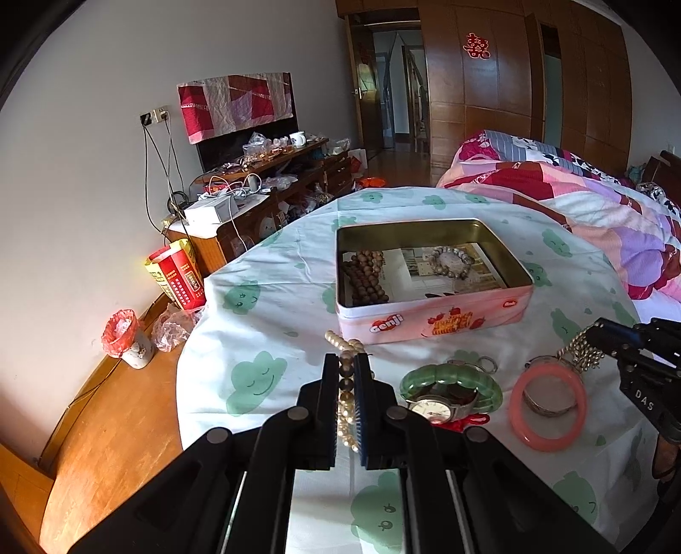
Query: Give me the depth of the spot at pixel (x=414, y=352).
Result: About 227 mm
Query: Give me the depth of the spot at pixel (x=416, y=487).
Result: About 45 mm
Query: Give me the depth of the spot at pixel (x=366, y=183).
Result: About 2269 mm
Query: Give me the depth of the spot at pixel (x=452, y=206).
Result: About 431 mm
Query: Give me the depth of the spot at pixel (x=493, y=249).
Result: About 295 mm
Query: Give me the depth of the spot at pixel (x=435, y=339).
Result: About 234 mm
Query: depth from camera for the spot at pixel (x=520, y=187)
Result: About 669 mm
